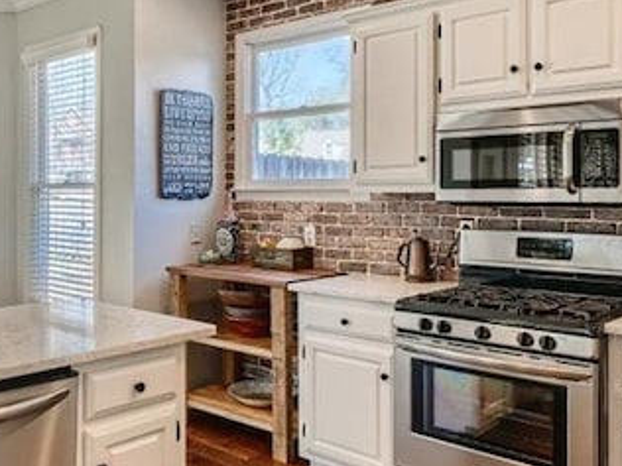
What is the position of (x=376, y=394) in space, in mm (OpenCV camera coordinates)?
(280, 720, 3127)

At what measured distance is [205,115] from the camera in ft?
13.8

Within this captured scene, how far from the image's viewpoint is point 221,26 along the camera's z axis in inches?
172

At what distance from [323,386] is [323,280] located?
531 mm

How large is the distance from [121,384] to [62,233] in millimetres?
2661

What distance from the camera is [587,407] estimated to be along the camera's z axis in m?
2.50

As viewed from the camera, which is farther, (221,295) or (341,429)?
(221,295)

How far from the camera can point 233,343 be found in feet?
12.3

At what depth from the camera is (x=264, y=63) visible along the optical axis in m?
4.31

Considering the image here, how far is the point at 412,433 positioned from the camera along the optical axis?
2.93 metres

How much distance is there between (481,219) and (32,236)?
3.01 metres

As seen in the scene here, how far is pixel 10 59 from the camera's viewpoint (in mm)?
4679

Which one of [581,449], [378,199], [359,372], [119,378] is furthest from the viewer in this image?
[378,199]

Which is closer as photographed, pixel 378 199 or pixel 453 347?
pixel 453 347

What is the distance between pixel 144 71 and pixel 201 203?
90 centimetres

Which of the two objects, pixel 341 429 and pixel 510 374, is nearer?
pixel 510 374

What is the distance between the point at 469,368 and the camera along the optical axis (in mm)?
2748

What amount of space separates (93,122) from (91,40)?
51 centimetres

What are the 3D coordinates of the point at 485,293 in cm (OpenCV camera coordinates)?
(72, 26, 300)

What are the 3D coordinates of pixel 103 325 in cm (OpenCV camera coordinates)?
(-71, 31, 224)

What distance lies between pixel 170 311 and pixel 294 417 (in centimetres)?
103

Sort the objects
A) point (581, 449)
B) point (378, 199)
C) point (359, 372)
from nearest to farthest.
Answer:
point (581, 449)
point (359, 372)
point (378, 199)

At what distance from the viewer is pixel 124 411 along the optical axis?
6.65 feet
